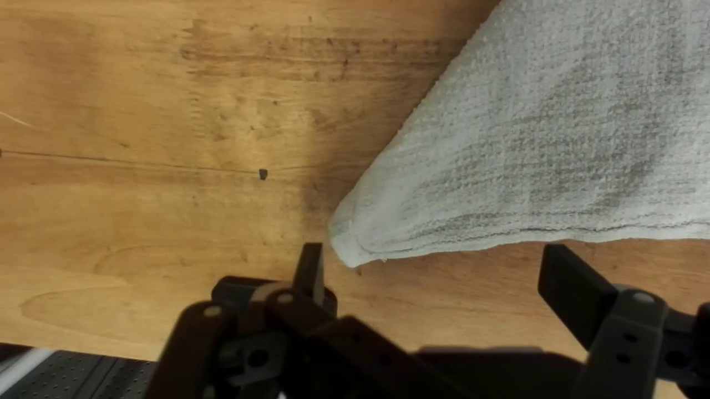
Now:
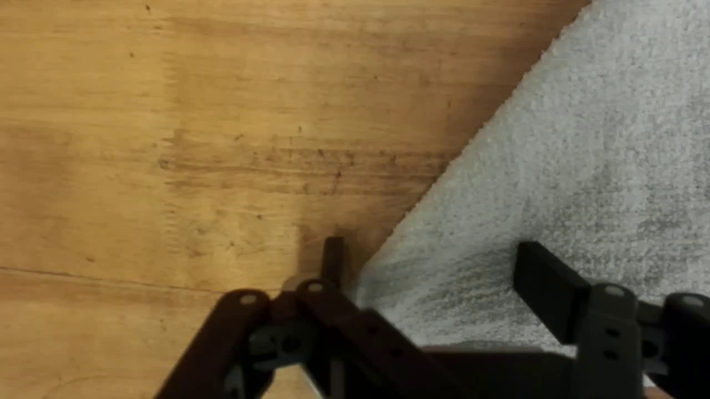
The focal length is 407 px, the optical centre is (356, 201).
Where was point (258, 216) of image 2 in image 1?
[274, 102]
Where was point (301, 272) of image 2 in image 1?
[315, 152]
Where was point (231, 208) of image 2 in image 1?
[249, 95]
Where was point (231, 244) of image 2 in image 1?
[251, 128]
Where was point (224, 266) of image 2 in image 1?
[246, 148]
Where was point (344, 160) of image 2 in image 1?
[350, 49]
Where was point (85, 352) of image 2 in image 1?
[128, 226]
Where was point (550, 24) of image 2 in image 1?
out of view
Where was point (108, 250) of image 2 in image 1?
[140, 136]
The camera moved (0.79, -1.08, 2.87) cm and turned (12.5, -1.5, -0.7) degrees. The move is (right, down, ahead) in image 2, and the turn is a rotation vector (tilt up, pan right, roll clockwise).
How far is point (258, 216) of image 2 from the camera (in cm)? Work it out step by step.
In image 1: (274, 102)
Lens distortion: small
Without the rotation = (274, 102) rotated by (-12.5, 1.5, 0.7) degrees = (288, 192)
Parallax in x = 288 − 258 = 30 px
Pixels from centre = 288 − 356 = -68 px
Depth = (focal length × move right − pixels from centre × move ahead) ÷ parallax = (407 × 0.79 − (-68) × 2.87) ÷ 30 = (321.53 − (-195.16)) ÷ 30 = 516.69 ÷ 30 = 17.2 cm
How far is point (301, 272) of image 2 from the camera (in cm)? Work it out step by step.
In image 1: (315, 152)
Lens distortion: small
Without the rotation = (315, 152) rotated by (-12.5, 1.5, 0.7) degrees = (326, 241)
Parallax in y = 241 − 272 = -31 px
Pixels from centre = 241 − 201 = 40 px
Depth = (focal length × move down − pixels from centre × move ahead) ÷ parallax = (407 × (-1.08) − 40 × 2.87) ÷ (-31) = (-439.56 − 114.8) ÷ (-31) = -554.36 ÷ (-31) = 17.9 cm
